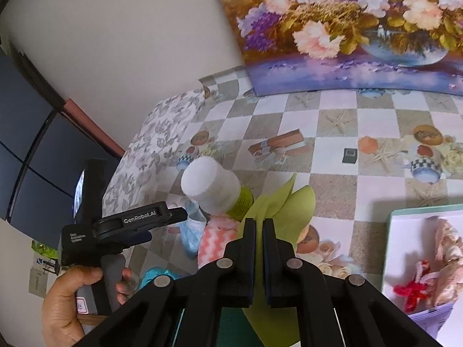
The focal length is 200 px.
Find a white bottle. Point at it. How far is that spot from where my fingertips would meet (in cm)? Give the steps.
Where the fingertips would meet: pixel (257, 226), depth ≈ 12.9 cm
White bottle: pixel (218, 191), depth ≈ 20.9 cm
Forward = object depth - fingertip depth = 20.9 - 12.9 = 8.0 cm
Right of the fingertips ≈ -4.0 cm
Down from the fingertips ≈ -1.4 cm
Distance = √(forward² + right² + down²) = √(8.0² + (-4.0)² + (-1.4)²) = 9.1 cm
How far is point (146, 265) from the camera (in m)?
0.306
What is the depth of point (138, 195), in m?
0.423
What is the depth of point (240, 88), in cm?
45.2
